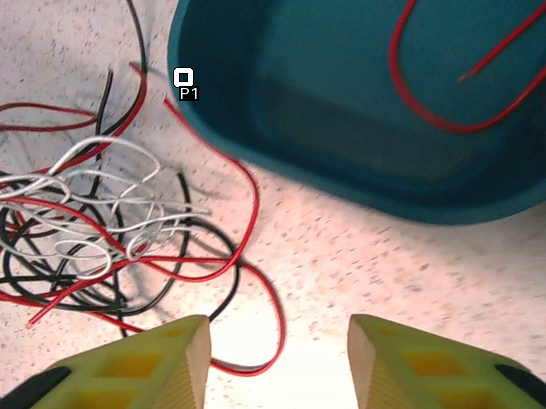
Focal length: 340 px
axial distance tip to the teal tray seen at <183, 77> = 3.4in.
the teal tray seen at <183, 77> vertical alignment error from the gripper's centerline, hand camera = Up by 2.3in.
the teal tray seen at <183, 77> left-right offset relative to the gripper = Left by 1.6in.
